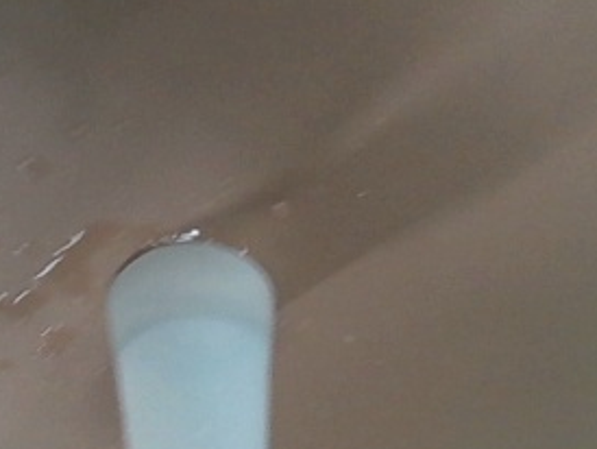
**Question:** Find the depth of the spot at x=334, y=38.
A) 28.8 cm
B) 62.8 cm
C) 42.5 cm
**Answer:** A

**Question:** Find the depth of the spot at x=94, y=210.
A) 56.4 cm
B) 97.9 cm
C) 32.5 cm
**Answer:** C

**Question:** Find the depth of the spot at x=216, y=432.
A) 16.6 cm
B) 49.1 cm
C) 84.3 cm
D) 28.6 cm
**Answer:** D

